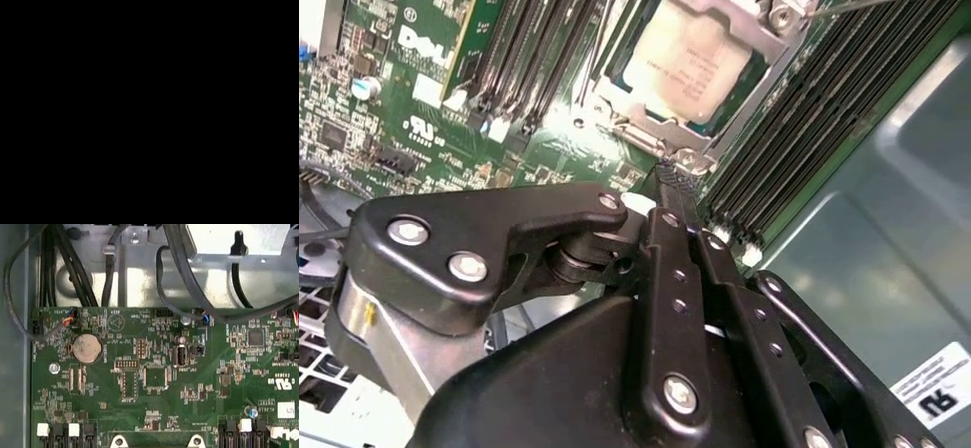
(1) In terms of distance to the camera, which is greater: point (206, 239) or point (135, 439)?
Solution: point (135, 439)
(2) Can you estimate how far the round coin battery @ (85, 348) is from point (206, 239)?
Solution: about 10.9 cm
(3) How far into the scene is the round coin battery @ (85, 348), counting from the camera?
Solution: about 20.1 cm
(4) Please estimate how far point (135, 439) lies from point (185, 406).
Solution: about 4.3 cm
